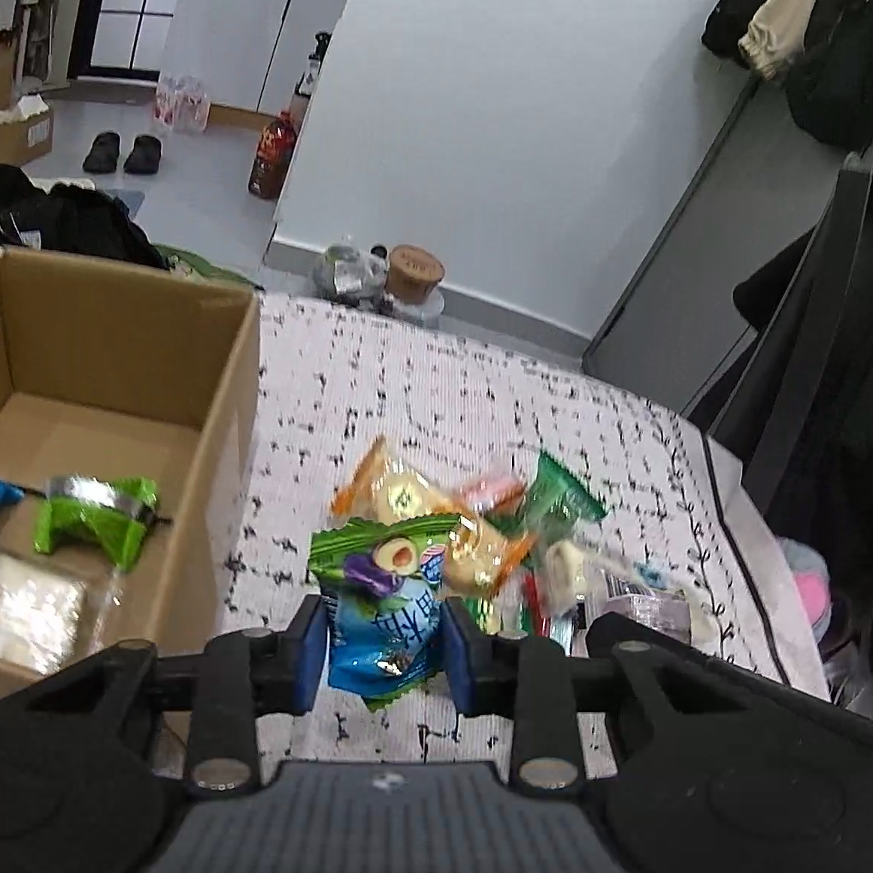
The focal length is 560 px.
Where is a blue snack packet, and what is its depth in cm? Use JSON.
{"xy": [376, 573], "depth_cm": 13.7}
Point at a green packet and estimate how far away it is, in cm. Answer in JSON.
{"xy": [113, 515], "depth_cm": 23.4}
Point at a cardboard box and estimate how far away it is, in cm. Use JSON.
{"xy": [50, 362], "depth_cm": 27.1}
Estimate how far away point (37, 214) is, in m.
0.80
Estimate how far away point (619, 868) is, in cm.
4.2
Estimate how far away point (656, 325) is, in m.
1.21
